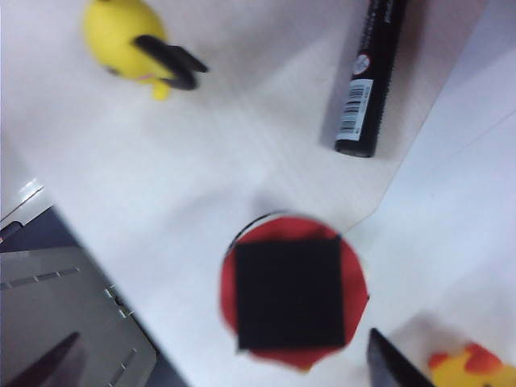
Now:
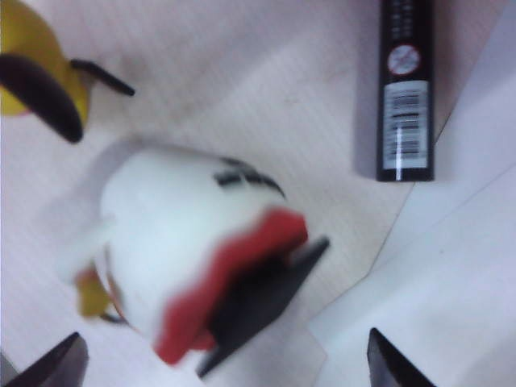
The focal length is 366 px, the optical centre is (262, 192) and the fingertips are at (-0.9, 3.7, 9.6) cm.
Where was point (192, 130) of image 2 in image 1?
[246, 99]
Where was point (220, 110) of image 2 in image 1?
[267, 84]
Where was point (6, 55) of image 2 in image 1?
[144, 34]
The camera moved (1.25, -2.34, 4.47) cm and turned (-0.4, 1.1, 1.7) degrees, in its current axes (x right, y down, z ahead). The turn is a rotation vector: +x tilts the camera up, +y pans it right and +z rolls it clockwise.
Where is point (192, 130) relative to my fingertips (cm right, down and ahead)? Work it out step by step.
In image 1: (246, 99)
Lens distortion: small
With the camera's turn undone = (246, 99) rotated by (0.4, -1.1, -1.7) degrees = (236, 97)
Disparity in x = 236 - 192 = 44 px
Pixels from centre = 236 - 262 = -26 px
Depth = (focal length * move right - pixels from centre * move ahead) / disparity = (366 * 1.25 - (-26) * 4.47) / 44 = (457.5 - (-116.22)) / 44 = 573.72 / 44 = 13.0 cm
Right of the camera = (x - centre x) * depth / focal length = (192 - 262) * 13.0 / 366 = -2.5 cm
Down from the camera = (y - centre y) * depth / focal length = (130 - 192) * 13.0 / 366 = -2.2 cm
Offset = (right, down, depth) - fingertips = (-2.5, -2.2, 13.0) - (-0.9, 3.7, 9.6) = (-1.6, -5.9, 3.4) cm
Would closing now pinch that exact spot? no
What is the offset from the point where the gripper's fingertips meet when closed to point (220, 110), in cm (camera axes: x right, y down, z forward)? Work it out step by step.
In image 1: (267, 84)
Lens distortion: small
With the camera's turn undone = (267, 84) rotated by (0.4, -1.1, -1.7) degrees = (257, 81)
Disparity in x = 257 - 220 = 37 px
Pixels from centre = 257 - 262 = -5 px
Depth = (focal length * move right - pixels from centre * move ahead) / disparity = (366 * 1.25 - (-5) * 4.47) / 37 = (457.5 - (-22.35)) / 37 = 479.85 / 37 = 13.0 cm
Right of the camera = (x - centre x) * depth / focal length = (220 - 262) * 13.0 / 366 = -1.5 cm
Down from the camera = (y - centre y) * depth / focal length = (110 - 192) * 13.0 / 366 = -2.9 cm
Offset = (right, down, depth) - fingertips = (-1.5, -2.9, 13.0) - (-0.9, 3.7, 9.6) = (-0.6, -6.6, 3.4) cm
Would closing now pinch that exact spot? no
